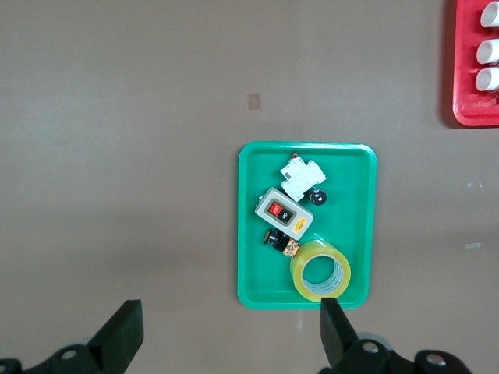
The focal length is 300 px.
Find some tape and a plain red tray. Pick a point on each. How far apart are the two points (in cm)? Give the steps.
Tape: at (313, 249), depth ≈ 57.9 cm
Plain red tray: at (475, 108), depth ≈ 58.3 cm
Offset across the image ≈ 42.0 cm
Depth offset = 58.3 - 57.9 = 0.4 cm
Straight-line distance = √(offset across the image² + depth offset²) = √(42.0² + 0.4²) = 42.0 cm
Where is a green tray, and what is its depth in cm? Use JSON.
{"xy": [344, 221], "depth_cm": 61.2}
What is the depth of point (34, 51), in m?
0.563
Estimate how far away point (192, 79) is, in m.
0.574
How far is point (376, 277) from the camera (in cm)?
63.0
